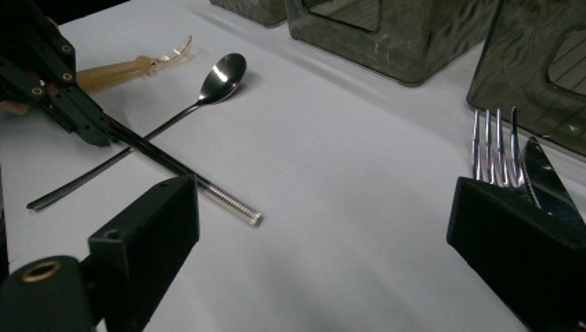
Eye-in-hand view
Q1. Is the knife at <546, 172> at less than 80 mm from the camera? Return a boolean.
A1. False

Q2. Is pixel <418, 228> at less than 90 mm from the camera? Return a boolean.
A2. False

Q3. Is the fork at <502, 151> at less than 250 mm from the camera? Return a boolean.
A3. True

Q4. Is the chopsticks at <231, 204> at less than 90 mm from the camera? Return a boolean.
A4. False

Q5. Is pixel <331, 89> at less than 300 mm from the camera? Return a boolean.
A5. True

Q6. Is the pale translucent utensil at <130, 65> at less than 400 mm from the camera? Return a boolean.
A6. True

